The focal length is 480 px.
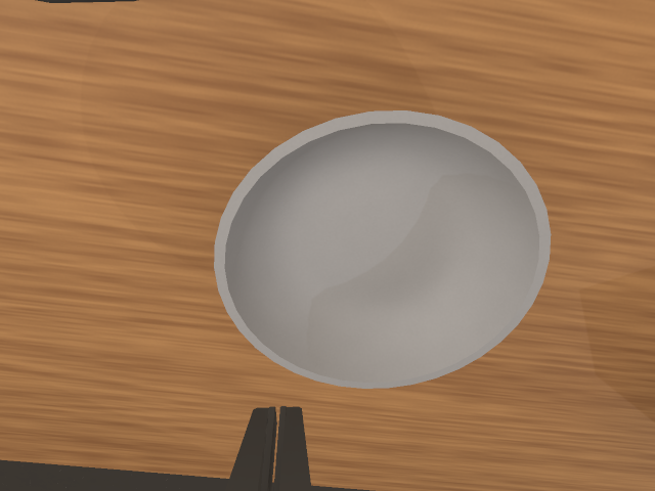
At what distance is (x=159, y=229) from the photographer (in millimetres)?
153

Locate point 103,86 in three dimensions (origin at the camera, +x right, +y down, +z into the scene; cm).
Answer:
(-6.0, -4.3, 12.9)

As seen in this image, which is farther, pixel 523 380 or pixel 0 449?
pixel 0 449

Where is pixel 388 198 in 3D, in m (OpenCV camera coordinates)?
(0.018, -0.014, 0.143)

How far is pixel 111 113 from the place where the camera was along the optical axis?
13.3 cm

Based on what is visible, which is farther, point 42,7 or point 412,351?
point 412,351

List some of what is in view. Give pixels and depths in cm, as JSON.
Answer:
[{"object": "bowl", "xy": [382, 249], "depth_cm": 15.3}]

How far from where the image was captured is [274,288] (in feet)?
0.51

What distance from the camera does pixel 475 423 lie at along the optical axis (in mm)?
205

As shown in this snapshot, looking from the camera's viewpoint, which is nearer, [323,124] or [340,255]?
[323,124]

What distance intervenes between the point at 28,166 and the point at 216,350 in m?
0.09

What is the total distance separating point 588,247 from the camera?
0.16 meters

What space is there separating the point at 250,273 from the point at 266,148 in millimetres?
38

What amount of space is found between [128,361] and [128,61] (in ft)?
0.37

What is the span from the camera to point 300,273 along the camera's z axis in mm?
157

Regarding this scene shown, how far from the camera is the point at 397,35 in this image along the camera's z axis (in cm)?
12.3

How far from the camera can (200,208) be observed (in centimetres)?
14.9

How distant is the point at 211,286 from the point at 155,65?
0.240 ft
